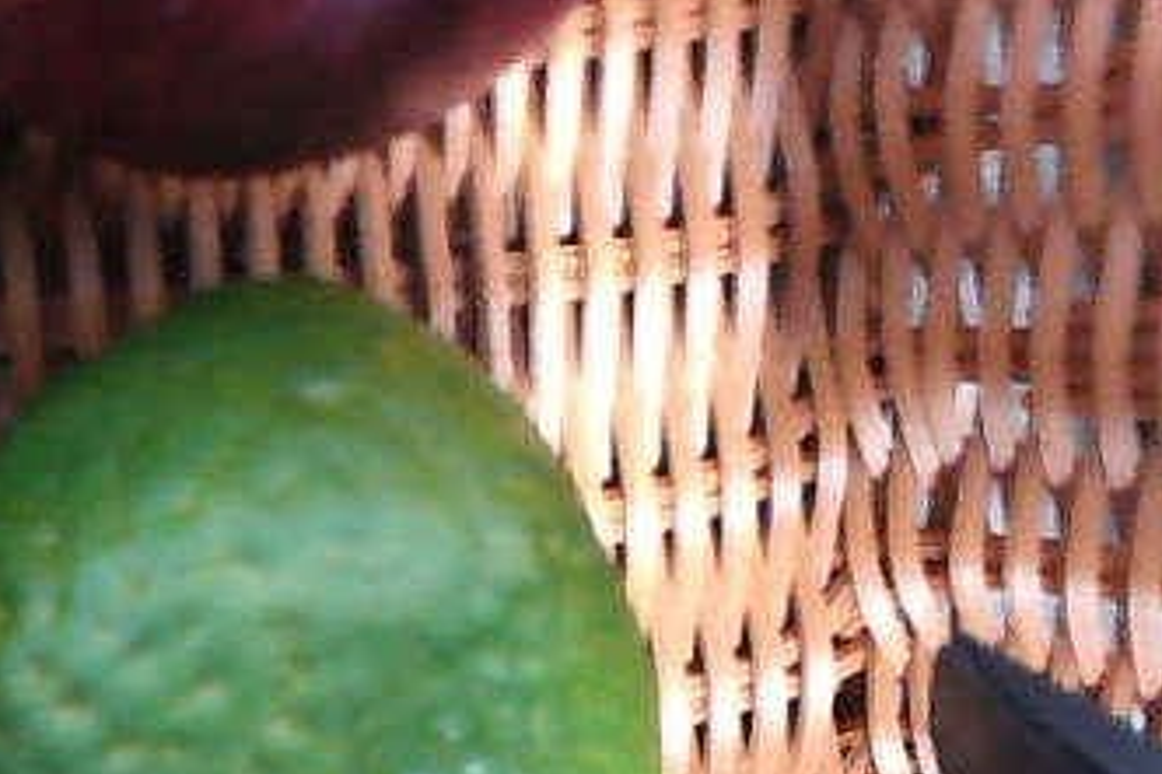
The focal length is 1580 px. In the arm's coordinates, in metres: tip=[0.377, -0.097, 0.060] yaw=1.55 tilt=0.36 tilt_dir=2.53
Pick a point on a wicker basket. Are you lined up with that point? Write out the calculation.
Wicker basket: at (1027, 166)
Spot straight below the gripper: (364, 687)
Error right in the picture ≈ 0.059 m
Error up in the picture ≈ 0.040 m
Picture right, in the arm's axes = (cos(yaw), sin(yaw)) = (cos(1.55), sin(1.55)) = (0.021, 1.000)
Picture up, in the arm's axes = (-sin(yaw), cos(yaw)) = (-1.000, 0.021)
Move = error right × picture right + error up × picture up = 0.059 × (0.021, 1.000) + 0.040 × (-1.000, 0.021) = (-0.039, 0.060) m
Target = tip + move = (0.377, -0.097) + (-0.039, 0.060) = (0.338, -0.037) m
Distance to move = √((-0.039)² + 0.060²) = 0.072 m
Lined up (within 0.02 m)? 0.072 ≥ 0.02, so no
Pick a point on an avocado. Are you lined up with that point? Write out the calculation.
Avocado: at (274, 744)
Spot straight below the gripper: (364, 687)
Error right in the picture ≈ -0.011 m
Error up in the picture ≈ 0.004 m
Picture right, in the arm's axes = (cos(yaw), sin(yaw)) = (cos(1.55), sin(1.55)) = (0.021, 1.000)
Picture up, in the arm's axes = (-sin(yaw), cos(yaw)) = (-1.000, 0.021)
Move = error right × picture right + error up × picture up = -0.011 × (0.021, 1.000) + 0.004 × (-1.000, 0.021) = (-0.004, -0.011) m
Target = tip + move = (0.377, -0.097) + (-0.004, -0.011) = (0.373, -0.108) m
Distance to move = √((-0.004)² + (-0.011)²) = 0.012 m
Lined up (within 0.02 m)? 0.012 < 0.02, so yes
